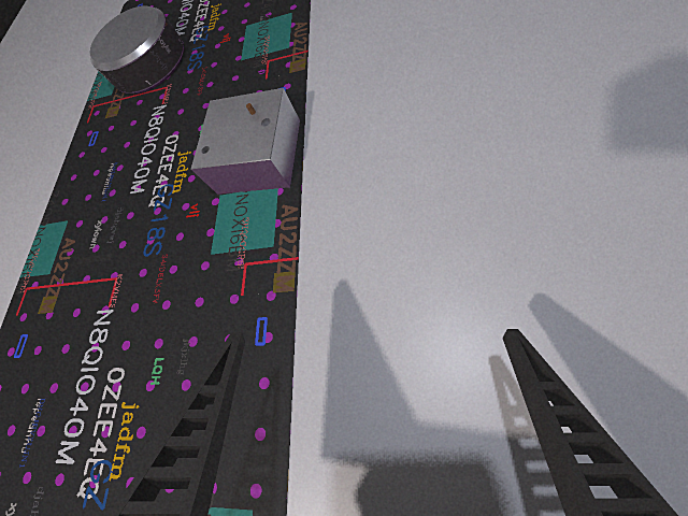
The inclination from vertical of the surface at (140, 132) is 90 degrees.
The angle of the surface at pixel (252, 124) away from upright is 90 degrees.
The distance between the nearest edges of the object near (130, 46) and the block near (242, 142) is 11.9 cm.
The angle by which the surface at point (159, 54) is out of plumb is 0 degrees.
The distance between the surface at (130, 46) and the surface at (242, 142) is 19.2 cm.
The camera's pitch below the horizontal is 63 degrees.
